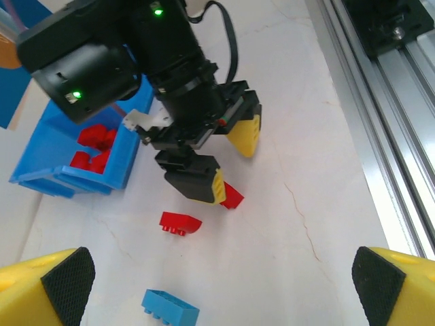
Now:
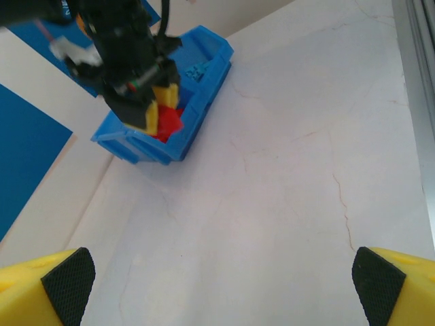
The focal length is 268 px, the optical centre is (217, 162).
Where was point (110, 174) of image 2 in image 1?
[43, 213]
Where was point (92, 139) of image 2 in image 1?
[10, 181]
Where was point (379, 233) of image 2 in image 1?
[338, 238]
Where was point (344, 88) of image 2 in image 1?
[278, 92]
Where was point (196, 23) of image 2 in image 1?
hidden
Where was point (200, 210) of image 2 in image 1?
[156, 242]
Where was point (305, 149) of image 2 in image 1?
[252, 159]
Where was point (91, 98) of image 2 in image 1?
[0, 131]
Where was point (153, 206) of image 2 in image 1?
[101, 244]
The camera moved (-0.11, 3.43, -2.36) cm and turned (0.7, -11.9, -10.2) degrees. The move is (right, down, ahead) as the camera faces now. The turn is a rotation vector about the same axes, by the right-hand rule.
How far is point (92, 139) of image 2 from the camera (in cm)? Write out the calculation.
Same point in image 1: (10, 181)
Lens distortion: small
Corrected for the turn = (10, 181) rotated by (-0.7, 11.9, 10.2) degrees = (87, 154)
Disparity in y = 154 - 139 = 15 px
Pixels from centre = 154 - 162 = -8 px
Depth = (focal length * move down - pixels from centre * move ahead) / disparity = (268 * 3.43 - (-8) * (-2.36)) / 15 = (919.24 - 18.88) / 15 = 900.36 / 15 = 60.0 cm
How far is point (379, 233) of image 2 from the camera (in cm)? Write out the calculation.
Same point in image 1: (338, 238)
Lens distortion: small
Corrected for the turn = (338, 238) rotated by (-0.7, 11.9, 10.2) degrees = (395, 279)
Disparity in y = 279 - 233 = 46 px
Pixels from centre = 279 - 162 = 117 px
Depth = (focal length * move down - pixels from centre * move ahead) / disparity = (268 * 3.43 - 117 * (-2.36)) / 46 = (919.24 - (-276.12)) / 46 = 1195.36 / 46 = 26.0 cm
